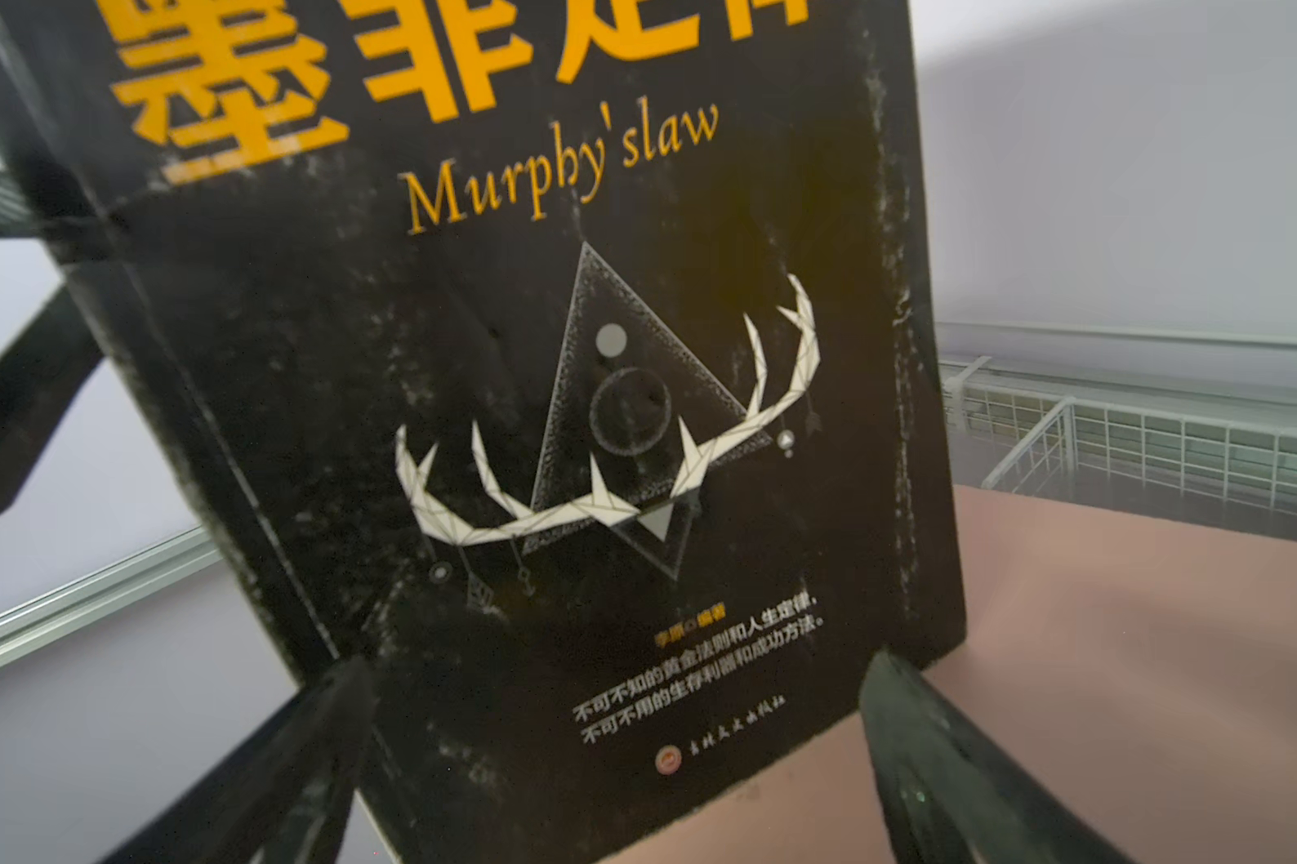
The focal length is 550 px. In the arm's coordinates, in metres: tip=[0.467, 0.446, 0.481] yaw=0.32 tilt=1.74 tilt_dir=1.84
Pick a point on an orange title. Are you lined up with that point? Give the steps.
Orange title: pixel (437, 27)
Going straight down, the gripper lands: below the image
Error right in the image ≈ 0.001 m
Error up in the image ≈ 0.029 m
Image right, in the arm's axes = (cos(yaw), sin(yaw)) = (cos(0.32), sin(0.32)) = (0.949, 0.315)
Image up, in the arm's axes = (-sin(yaw), cos(yaw)) = (-0.315, 0.949)
Move = error right × image right + error up × image up = 0.001 × (0.949, 0.315) + 0.029 × (-0.315, 0.949) = (-0.008, 0.028) m
Goal = tip + move = (0.467, 0.446) + (-0.008, 0.028) = (0.459, 0.474) m
Distance to move = √((-0.008)² + 0.028²) = 0.029 m
Lined up (within 0.02 m)? 0.029 ≥ 0.02, so no
